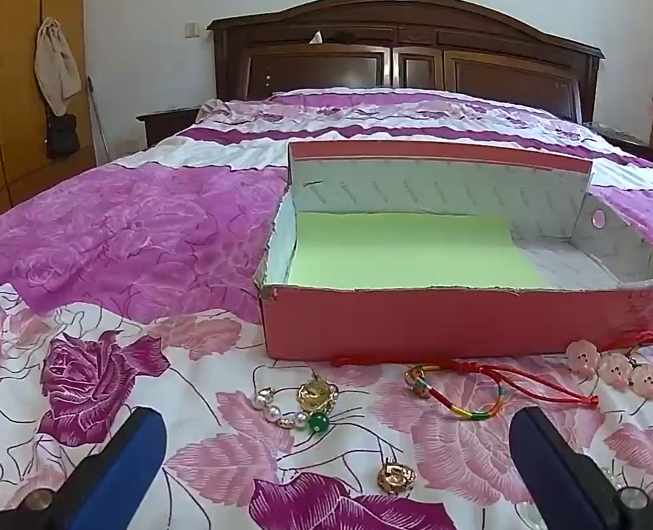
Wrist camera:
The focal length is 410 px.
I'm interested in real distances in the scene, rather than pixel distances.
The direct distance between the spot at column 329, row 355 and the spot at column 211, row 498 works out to 10.1 centimeters.
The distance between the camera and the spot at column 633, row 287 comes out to 18.2 centimeters.
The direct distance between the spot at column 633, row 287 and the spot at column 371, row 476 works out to 17.9 centimeters.
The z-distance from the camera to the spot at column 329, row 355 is 21.0 centimeters.
